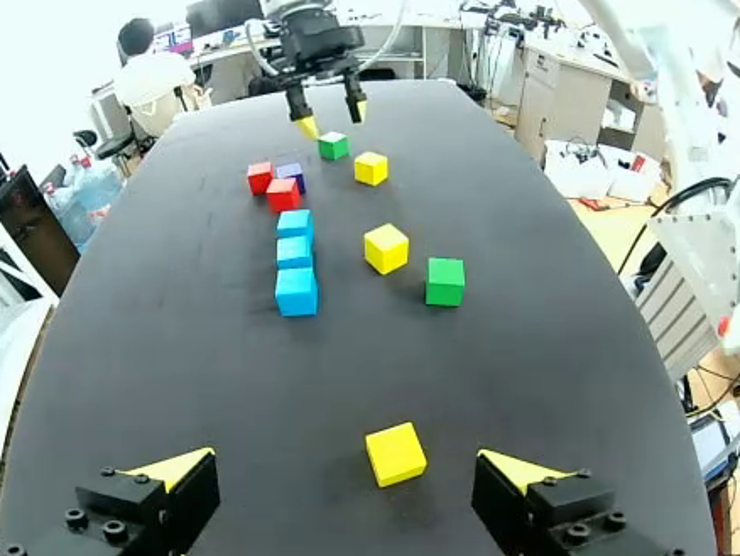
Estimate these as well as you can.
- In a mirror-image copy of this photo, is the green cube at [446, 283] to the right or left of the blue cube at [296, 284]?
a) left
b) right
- a
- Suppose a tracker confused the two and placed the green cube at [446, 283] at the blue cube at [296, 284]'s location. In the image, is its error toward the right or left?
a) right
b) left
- b
